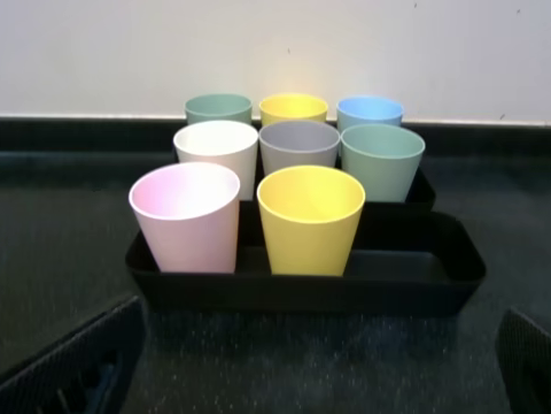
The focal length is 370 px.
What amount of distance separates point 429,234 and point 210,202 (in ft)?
0.618

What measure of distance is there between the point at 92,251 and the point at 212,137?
15.0 centimetres

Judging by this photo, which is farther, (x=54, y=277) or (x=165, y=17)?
(x=165, y=17)

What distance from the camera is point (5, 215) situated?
0.394m

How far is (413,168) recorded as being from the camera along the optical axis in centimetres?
31.8

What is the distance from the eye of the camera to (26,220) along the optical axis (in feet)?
1.266

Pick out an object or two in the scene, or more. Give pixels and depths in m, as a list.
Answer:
- pale back wall [459, 46]: 0.427 m

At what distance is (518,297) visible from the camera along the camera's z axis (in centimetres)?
28.7

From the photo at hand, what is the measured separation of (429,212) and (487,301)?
0.276 ft

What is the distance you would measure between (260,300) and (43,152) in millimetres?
399

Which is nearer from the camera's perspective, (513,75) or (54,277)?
(54,277)

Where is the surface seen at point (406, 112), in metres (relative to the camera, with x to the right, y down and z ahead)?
(0.171, -0.123, 0.471)

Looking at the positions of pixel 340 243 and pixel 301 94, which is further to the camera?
pixel 301 94

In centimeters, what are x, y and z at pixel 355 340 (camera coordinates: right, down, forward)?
(5.7, 9.4, 25.9)

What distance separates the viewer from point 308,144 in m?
0.372

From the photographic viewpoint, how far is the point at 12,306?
29.4 centimetres

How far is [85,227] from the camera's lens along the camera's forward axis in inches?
14.77

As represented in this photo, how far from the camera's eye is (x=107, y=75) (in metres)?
0.462
